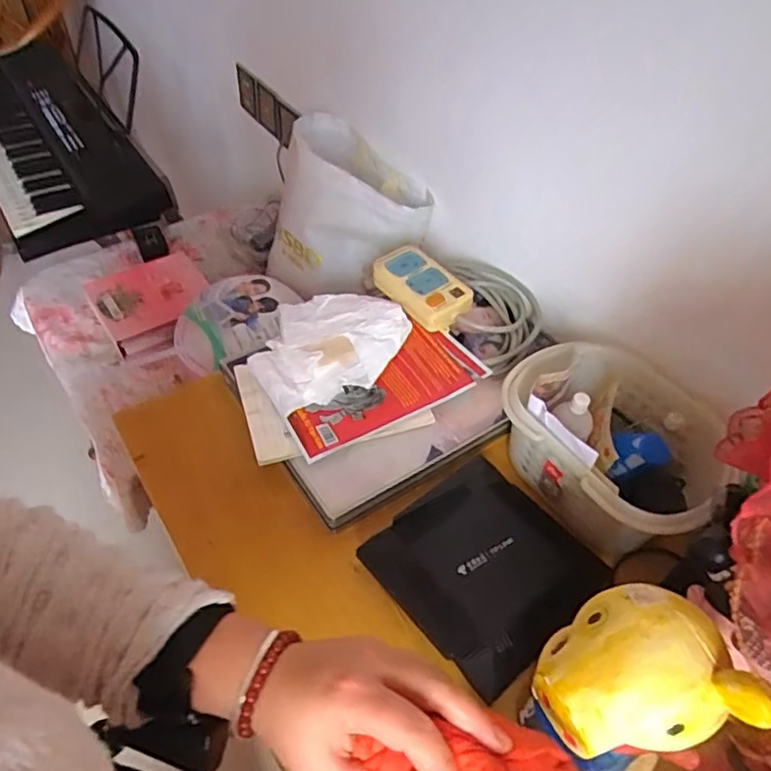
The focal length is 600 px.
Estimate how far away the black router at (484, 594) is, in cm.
55.1
